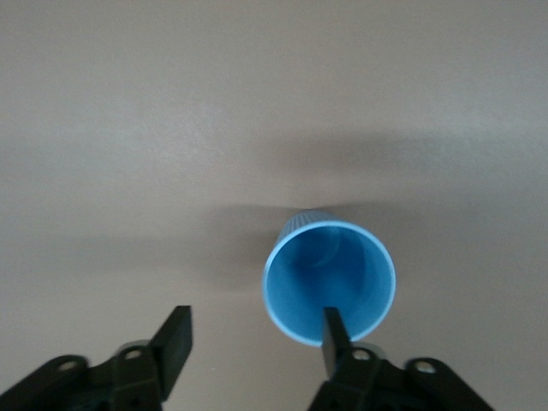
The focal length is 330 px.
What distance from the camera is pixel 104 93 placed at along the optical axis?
0.922ft

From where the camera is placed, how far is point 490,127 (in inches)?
11.59

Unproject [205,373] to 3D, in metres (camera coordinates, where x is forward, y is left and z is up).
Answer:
(0.333, 0.072, -0.166)

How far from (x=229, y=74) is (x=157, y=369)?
237 mm

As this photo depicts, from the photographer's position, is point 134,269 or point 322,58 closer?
point 322,58

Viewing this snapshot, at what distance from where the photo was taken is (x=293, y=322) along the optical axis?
0.224 metres

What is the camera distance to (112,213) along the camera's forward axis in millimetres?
300

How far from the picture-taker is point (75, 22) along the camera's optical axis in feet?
0.886

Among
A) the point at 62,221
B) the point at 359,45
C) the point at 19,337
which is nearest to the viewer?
the point at 359,45

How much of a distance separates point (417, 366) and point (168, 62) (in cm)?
28.0

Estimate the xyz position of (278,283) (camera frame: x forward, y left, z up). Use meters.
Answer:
(0.250, -0.002, -0.056)

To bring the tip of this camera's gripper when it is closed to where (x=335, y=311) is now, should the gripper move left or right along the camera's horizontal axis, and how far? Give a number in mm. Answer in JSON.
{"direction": "right", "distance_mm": 37}

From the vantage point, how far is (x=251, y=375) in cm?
33.5

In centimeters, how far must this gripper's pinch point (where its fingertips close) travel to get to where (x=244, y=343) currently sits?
18.0

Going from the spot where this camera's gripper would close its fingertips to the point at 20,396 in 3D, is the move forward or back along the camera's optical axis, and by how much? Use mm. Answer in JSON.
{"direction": "back", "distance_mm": 73}

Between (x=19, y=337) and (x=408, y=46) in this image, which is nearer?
(x=408, y=46)

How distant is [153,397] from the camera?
0.280 feet

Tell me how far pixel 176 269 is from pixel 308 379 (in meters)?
0.175

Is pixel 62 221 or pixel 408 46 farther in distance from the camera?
pixel 62 221

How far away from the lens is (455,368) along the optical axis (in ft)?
1.115

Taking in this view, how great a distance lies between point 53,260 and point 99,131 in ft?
0.425

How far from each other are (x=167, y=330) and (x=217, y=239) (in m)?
0.177

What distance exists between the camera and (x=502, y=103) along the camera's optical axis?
0.291 m

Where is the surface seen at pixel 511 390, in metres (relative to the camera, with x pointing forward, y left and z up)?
(0.346, -0.247, -0.191)

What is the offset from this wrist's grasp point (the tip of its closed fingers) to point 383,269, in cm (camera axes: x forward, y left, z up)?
(6.1, -8.3, 2.1)

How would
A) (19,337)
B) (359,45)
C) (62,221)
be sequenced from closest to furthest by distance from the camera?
(359,45) → (62,221) → (19,337)

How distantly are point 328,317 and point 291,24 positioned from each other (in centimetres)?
24.0
